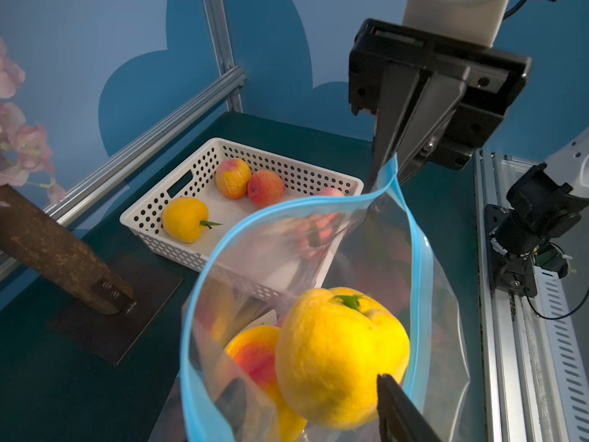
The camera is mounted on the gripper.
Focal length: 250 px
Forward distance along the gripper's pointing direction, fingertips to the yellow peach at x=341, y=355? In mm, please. 10 millimetres
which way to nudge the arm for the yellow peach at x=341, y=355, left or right right
